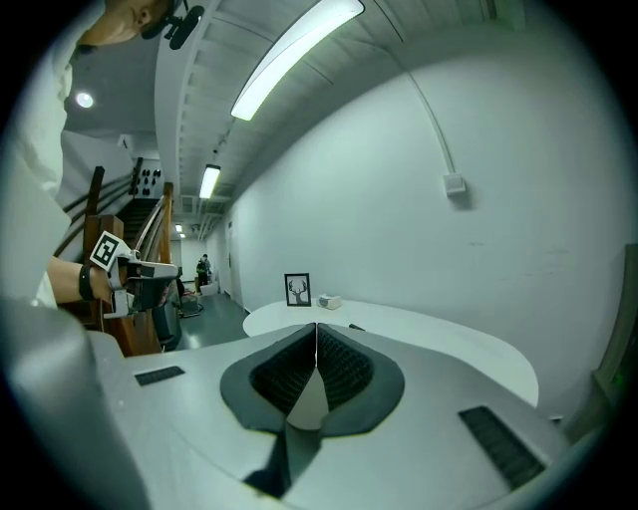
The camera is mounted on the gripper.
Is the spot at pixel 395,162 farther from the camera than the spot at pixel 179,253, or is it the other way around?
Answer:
the spot at pixel 179,253
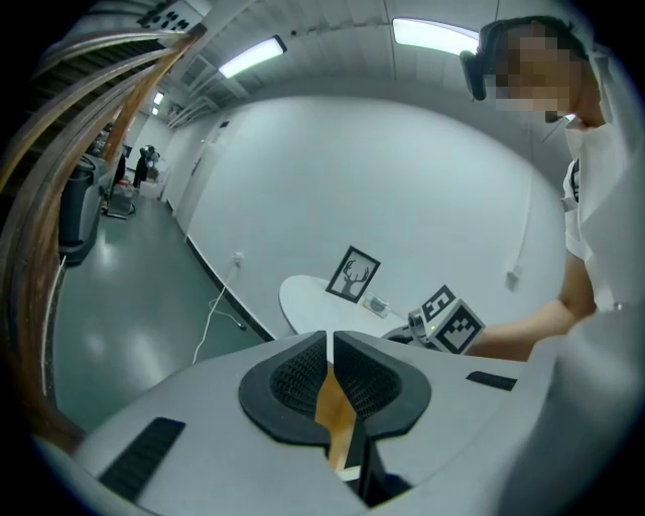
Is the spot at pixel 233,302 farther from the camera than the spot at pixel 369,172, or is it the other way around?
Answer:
the spot at pixel 233,302
